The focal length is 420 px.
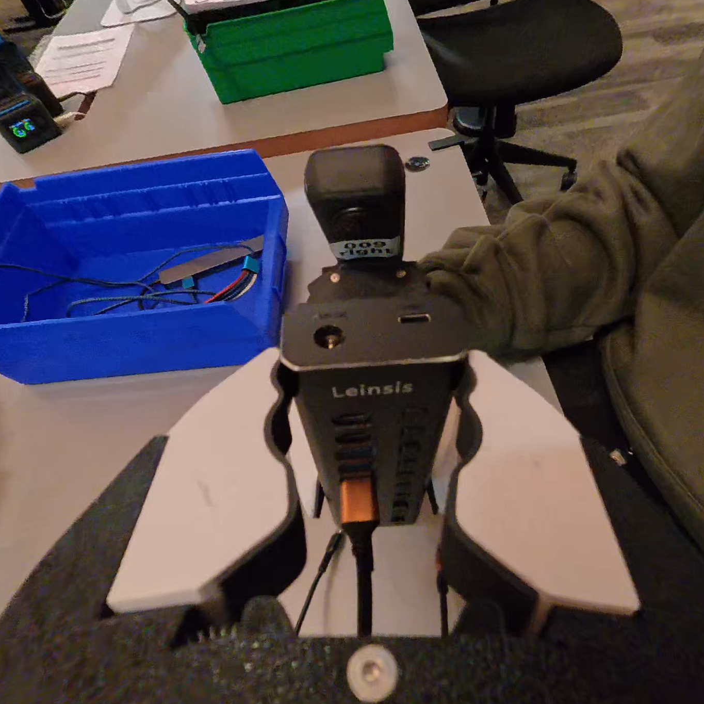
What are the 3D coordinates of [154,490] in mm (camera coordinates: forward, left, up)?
(78, 36, -26)

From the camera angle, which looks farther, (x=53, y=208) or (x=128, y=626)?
(x=53, y=208)

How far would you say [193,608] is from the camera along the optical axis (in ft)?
0.192

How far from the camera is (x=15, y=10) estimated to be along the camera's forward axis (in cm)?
371.2

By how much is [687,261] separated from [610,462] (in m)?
0.304

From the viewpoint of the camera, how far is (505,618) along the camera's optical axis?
0.204 feet

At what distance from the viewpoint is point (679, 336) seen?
11.89 inches

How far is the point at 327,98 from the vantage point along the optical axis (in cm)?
68.2

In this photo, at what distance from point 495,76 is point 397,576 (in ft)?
3.998

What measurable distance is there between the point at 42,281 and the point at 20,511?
0.262 meters

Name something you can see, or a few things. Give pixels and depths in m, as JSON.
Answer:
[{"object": "blue bin", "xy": [105, 268], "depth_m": 0.548}, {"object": "grey worktop", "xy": [42, 456], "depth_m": 0.404}, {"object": "black USB hub", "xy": [374, 407], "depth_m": 0.126}, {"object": "copper-coloured USB plug", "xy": [359, 501], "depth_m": 0.162}, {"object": "flat grey hub", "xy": [208, 263], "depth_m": 0.508}, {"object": "green bin", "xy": [293, 43], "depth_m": 0.658}]

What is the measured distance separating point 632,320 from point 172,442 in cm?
40.3

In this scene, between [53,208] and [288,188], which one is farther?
[288,188]

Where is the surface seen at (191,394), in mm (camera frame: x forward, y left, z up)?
(419, 156, -45)

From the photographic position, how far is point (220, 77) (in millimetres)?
683

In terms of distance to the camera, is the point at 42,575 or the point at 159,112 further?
the point at 159,112

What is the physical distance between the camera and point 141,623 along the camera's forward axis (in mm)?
56

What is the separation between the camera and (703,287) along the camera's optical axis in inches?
11.35
